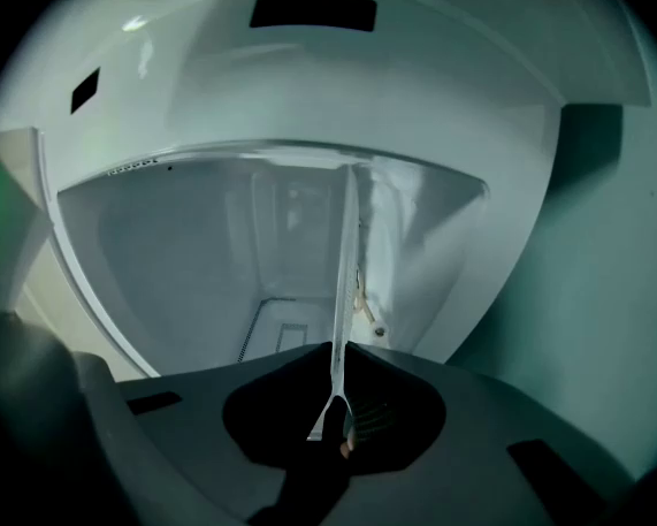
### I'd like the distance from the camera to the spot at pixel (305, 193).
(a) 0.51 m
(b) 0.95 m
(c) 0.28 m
c

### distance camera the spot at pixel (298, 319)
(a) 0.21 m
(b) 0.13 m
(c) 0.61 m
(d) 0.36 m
d

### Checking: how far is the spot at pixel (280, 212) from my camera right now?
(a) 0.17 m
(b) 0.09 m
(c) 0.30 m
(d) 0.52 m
c

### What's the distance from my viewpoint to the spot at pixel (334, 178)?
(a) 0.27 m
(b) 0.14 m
a

